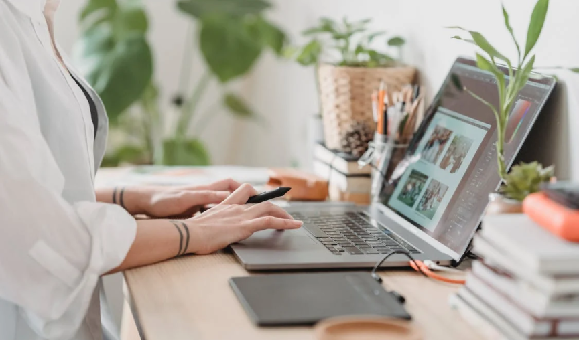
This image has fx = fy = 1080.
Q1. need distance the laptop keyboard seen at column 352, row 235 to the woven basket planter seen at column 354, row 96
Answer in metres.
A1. 0.32 m.

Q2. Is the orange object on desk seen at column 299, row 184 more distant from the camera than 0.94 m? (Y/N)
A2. Y.

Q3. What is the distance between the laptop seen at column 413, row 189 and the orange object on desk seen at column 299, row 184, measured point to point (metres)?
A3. 0.19 m.

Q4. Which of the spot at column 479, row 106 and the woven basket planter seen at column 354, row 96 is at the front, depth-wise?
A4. The spot at column 479, row 106.

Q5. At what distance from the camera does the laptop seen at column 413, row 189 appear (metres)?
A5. 1.46 m.

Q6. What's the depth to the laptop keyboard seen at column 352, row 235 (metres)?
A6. 1.38 m.

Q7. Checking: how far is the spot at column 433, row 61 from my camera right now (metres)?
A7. 1.59 m.

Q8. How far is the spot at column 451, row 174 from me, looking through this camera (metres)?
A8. 1.39 m.

